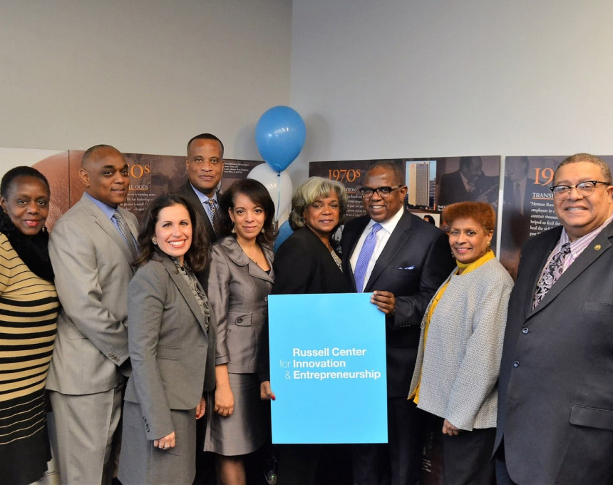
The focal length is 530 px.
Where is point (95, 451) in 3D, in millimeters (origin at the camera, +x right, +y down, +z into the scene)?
(-1041, 1030, 2633)

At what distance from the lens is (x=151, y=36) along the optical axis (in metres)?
4.20

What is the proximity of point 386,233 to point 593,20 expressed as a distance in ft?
5.59

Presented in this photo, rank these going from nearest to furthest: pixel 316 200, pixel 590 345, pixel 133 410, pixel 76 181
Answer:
pixel 590 345
pixel 133 410
pixel 316 200
pixel 76 181

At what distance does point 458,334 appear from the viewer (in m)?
2.44

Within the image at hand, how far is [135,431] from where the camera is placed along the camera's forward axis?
233cm

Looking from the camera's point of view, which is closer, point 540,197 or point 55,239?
point 55,239

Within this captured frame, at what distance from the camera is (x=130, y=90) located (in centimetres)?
412

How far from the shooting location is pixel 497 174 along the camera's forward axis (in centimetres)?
343

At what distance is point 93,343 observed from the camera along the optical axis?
8.38 ft

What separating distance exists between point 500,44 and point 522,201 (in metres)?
1.03

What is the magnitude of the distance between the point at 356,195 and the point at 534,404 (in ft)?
8.54

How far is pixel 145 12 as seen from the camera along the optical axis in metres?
4.14

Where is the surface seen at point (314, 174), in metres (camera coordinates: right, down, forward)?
(0.08, -0.63, 4.91)

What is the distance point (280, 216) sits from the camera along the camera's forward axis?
4.54 m

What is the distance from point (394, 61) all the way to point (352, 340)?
247 cm

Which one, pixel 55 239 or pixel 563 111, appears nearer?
pixel 55 239

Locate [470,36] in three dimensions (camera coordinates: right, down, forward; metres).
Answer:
(1.11, -1.38, 3.59)

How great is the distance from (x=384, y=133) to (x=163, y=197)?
2.30m

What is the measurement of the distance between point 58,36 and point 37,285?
2112 millimetres

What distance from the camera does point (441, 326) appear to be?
8.20 feet

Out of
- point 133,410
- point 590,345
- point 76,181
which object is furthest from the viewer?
point 76,181

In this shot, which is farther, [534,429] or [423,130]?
[423,130]
